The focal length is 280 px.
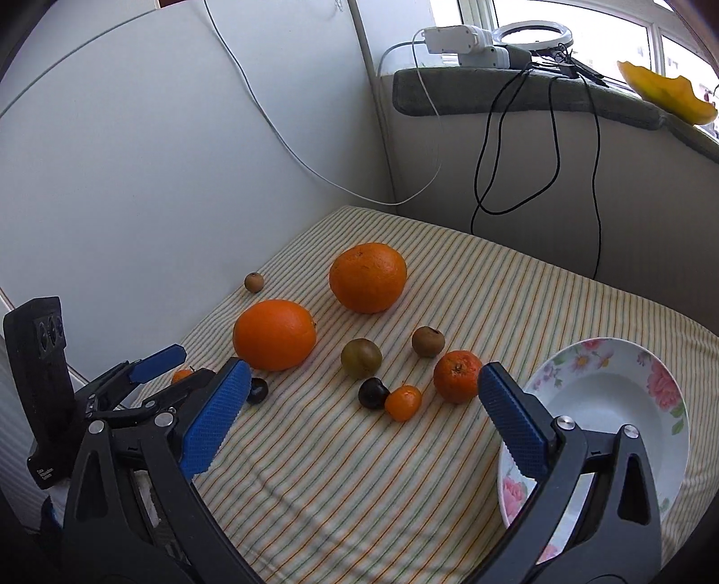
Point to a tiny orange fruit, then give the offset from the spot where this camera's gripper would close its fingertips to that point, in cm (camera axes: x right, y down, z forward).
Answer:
[403,403], offset (3.0, 4.6, 5.1)

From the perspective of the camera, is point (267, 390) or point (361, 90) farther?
point (361, 90)

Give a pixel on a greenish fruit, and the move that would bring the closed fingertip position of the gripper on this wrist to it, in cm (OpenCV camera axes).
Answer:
[361,358], offset (0.0, 2.1, 8.3)

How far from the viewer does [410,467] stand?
159 mm

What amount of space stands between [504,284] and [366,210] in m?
0.24

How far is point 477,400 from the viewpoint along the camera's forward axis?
0.602 ft

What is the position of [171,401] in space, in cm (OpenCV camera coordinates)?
(-10.1, 6.3, 11.4)

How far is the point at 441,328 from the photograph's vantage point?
24.1 cm

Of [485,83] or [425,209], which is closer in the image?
[485,83]

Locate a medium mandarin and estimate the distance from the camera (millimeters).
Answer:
[457,376], 173 millimeters

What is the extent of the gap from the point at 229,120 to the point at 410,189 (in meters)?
0.35

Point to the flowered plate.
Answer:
[629,360]

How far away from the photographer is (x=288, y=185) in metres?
0.36

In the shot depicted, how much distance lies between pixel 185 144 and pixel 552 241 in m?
0.53

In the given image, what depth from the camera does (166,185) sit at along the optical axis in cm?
23.5

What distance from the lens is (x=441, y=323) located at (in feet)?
0.80

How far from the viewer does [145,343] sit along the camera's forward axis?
0.857ft

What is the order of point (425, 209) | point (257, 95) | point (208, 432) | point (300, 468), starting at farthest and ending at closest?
point (425, 209) → point (257, 95) → point (300, 468) → point (208, 432)

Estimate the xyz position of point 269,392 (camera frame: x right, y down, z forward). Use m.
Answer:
(-0.081, 0.096, 0.225)

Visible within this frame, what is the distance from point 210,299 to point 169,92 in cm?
26.6

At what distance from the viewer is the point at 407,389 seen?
18.6 cm

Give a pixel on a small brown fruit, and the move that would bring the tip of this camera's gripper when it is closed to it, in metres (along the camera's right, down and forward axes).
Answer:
[254,282], offset (-0.131, -0.040, 0.195)
